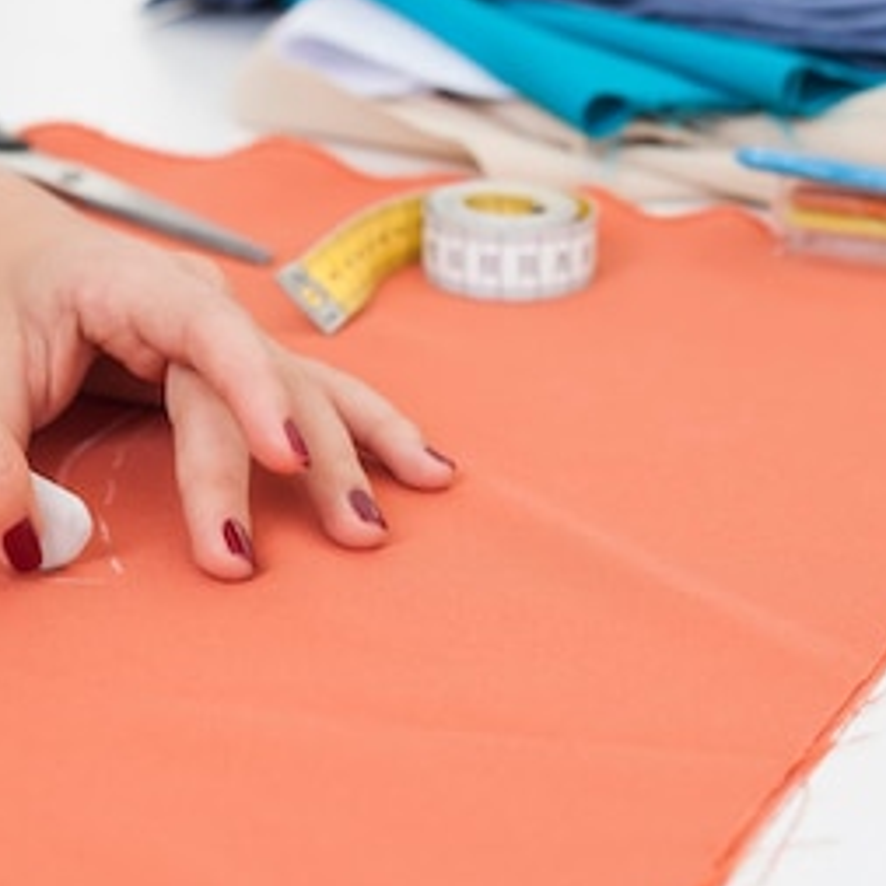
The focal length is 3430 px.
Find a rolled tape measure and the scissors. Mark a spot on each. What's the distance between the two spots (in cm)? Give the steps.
Rolled tape measure: at (450, 250), depth: about 109.9 cm
Scissors: at (50, 166), depth: about 116.0 cm
Offset across the image: about 13.8 cm
Depth offset = 116.0 - 109.9 = 6.1 cm
Straight-line distance = sqrt(offset across the image^2 + depth offset^2) = sqrt(13.8^2 + 6.1^2) = 15.1 cm
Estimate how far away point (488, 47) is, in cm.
123.7
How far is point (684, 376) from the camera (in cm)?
103.2
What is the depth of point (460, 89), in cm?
124.5
